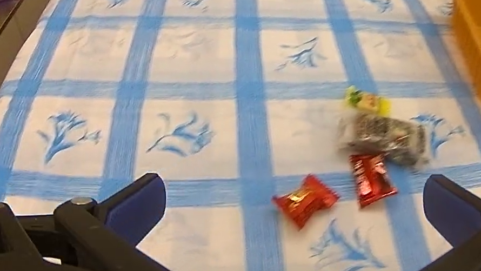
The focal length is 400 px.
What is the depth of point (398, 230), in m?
0.307
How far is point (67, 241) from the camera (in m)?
0.080
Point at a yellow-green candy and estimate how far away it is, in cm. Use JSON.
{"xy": [368, 101], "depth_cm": 39.0}
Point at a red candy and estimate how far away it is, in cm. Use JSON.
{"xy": [304, 199], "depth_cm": 29.8}
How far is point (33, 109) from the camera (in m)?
0.339
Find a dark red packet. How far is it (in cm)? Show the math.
Pixel: (372, 180)
Edges: (354, 183), (386, 169)
Apparent size = √((386 - 354)² + (183 - 169)²) = 35 px
Physical size ≈ 2.9 cm
Distance from the camera = focal length × physical size / apparent size = 400 × 2.9 / 35 = 33.1 cm
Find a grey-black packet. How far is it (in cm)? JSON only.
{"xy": [381, 134], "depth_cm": 35.0}
